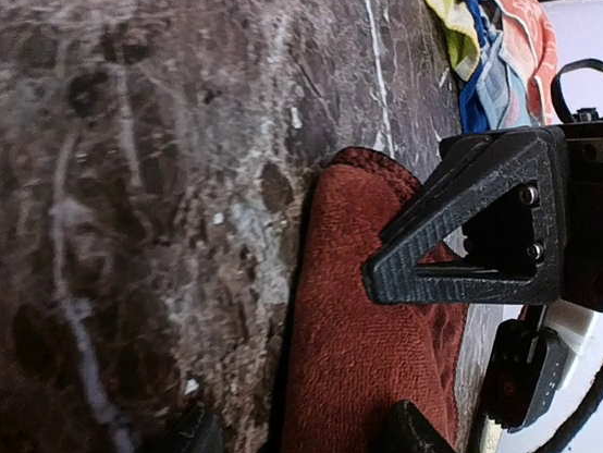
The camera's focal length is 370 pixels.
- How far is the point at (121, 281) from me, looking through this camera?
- Approx. 3 in.
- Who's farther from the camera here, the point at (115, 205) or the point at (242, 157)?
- The point at (242, 157).
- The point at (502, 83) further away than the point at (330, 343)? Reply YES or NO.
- YES.
